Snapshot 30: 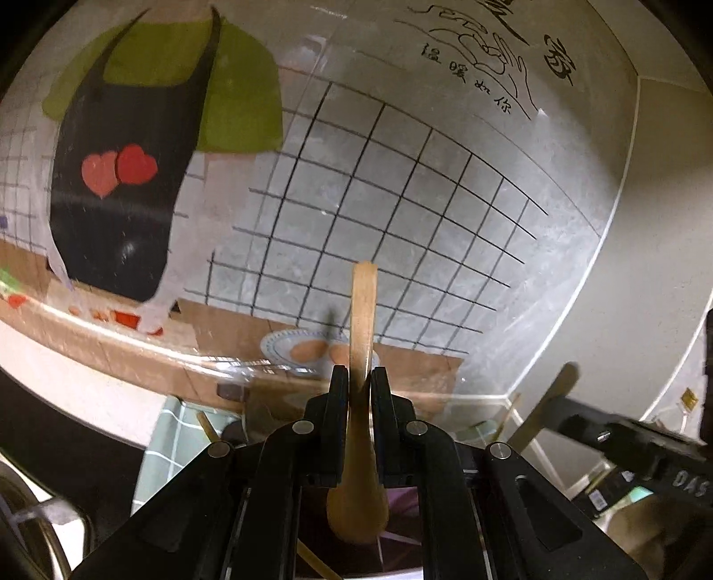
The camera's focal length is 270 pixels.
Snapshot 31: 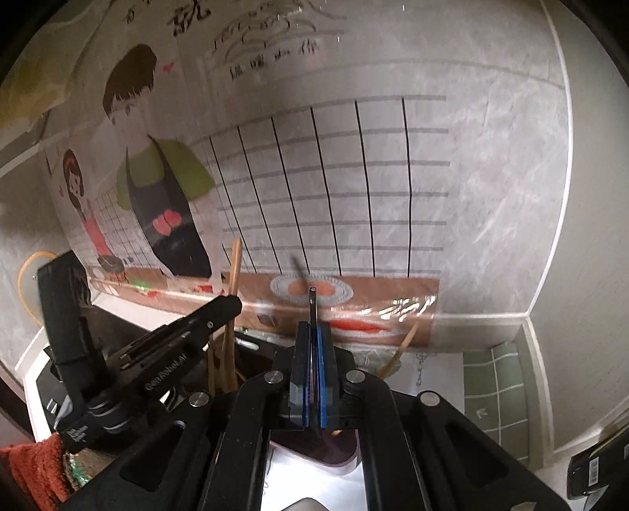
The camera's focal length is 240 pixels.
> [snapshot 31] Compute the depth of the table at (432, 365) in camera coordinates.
0.28 m
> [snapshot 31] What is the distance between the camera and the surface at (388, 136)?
0.18 m
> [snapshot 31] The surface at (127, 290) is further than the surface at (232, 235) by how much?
0.24 m
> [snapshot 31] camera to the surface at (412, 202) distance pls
0.21 m
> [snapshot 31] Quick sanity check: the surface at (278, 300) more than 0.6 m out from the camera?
no
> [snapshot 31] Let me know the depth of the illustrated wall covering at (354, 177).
0.22 m
